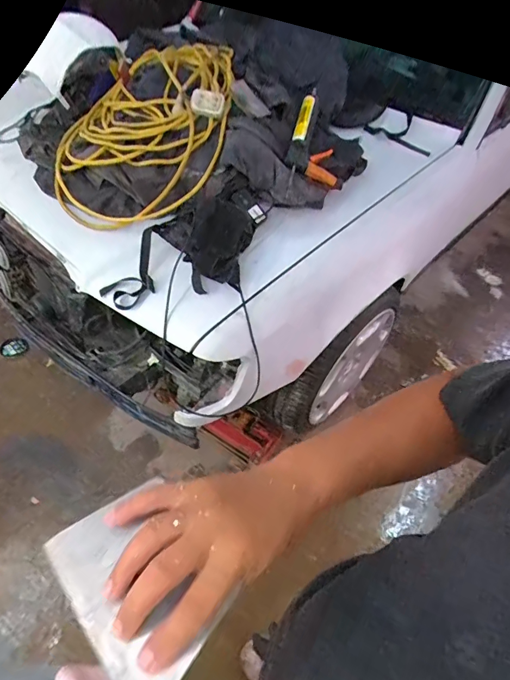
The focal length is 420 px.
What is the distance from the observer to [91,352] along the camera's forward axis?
123.8 cm

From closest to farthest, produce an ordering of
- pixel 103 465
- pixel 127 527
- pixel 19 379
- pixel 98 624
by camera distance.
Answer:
pixel 98 624 → pixel 127 527 → pixel 103 465 → pixel 19 379

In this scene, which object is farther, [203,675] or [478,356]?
[478,356]

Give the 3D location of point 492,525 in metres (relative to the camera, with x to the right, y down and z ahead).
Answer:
(0.149, 0.116, 0.261)

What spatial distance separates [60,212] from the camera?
3.574 feet

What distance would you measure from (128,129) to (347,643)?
1.215 metres

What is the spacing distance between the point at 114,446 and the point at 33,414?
0.401m

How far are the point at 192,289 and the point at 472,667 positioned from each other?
2.860ft

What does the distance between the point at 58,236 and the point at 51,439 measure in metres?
0.842

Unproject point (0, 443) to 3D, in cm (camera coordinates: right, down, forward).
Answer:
(-94.1, 38.1, 153.8)

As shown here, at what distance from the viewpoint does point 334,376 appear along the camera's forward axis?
1369 mm

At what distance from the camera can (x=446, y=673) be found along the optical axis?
0.235 metres

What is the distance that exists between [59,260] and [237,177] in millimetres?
502

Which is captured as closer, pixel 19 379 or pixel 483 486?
pixel 483 486

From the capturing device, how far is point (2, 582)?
122.5 cm

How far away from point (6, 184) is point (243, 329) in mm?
768

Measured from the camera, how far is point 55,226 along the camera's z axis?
107.9cm

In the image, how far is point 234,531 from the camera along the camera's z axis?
0.301 m

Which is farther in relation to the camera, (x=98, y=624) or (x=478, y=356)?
(x=478, y=356)

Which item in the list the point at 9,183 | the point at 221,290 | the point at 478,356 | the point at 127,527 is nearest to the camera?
the point at 127,527

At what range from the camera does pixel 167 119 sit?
111.8 cm

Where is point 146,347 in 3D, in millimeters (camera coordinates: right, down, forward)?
(-328, 24, 1259)

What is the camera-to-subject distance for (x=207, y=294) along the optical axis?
100.2 centimetres
